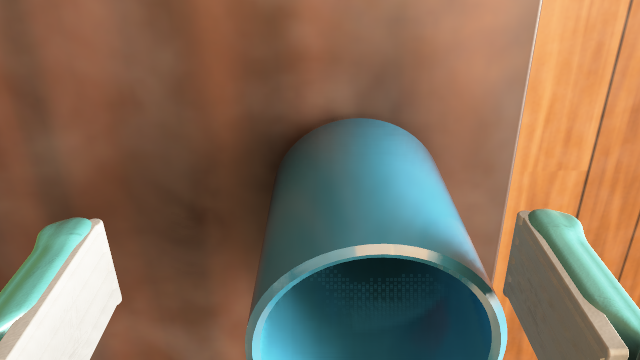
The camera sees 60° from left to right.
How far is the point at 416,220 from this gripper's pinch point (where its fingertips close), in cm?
2.9

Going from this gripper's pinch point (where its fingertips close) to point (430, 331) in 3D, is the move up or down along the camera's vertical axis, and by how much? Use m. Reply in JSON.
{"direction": "down", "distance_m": 0.032}

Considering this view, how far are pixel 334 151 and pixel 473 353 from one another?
2.93 inches

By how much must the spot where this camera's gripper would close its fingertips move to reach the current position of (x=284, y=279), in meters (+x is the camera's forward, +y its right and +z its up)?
(0.000, -0.006, -0.006)

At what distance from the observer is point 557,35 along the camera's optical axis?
974 mm

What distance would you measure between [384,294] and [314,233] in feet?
0.26

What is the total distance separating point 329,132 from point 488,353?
0.293 ft

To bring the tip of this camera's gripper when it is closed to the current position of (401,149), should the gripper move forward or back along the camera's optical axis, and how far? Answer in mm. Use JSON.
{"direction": "forward", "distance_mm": 49}

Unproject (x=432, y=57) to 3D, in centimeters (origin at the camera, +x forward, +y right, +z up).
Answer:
(19.6, 4.0, 4.3)

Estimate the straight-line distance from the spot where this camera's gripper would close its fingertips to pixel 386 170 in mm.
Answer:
43

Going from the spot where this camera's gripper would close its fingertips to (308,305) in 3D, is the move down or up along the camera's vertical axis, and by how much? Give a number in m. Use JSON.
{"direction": "down", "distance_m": 0.027}

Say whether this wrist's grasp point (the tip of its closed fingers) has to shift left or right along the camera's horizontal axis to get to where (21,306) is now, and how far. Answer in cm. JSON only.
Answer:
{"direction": "left", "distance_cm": 5.3}

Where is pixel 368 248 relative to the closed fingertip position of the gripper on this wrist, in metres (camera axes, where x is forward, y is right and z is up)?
(-0.004, 0.014, 0.002)

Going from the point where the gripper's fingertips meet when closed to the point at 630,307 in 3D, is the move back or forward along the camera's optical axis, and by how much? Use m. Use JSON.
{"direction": "back", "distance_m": 0.036}

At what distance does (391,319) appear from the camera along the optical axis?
19.7cm

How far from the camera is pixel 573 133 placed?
3.501ft

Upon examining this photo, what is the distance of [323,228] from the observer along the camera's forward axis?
0.466ft

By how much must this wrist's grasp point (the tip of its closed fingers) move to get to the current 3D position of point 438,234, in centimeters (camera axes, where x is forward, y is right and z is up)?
(0.6, 3.3, 0.4)

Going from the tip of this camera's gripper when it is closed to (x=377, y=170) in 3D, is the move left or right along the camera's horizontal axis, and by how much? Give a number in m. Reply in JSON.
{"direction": "right", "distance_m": 0.019}

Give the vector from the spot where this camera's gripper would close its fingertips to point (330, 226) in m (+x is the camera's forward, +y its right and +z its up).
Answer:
(0.006, 0.005, 0.006)
